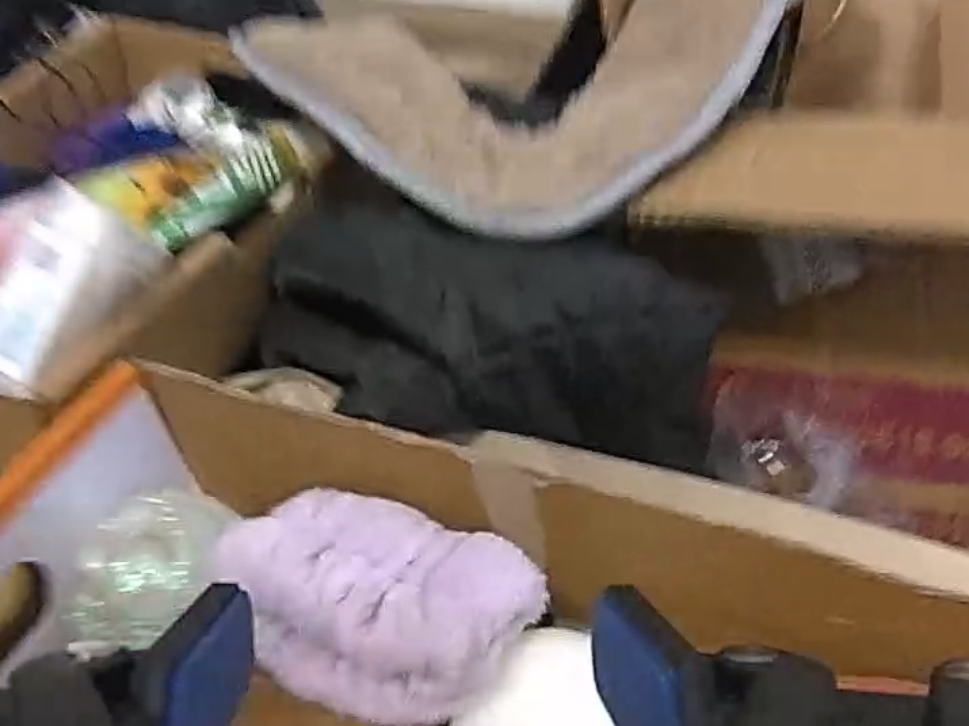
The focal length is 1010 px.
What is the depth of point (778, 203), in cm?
35.4
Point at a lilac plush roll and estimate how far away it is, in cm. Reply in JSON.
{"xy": [389, 618], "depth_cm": 28.5}
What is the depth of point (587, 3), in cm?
59.1
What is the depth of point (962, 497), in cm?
39.7
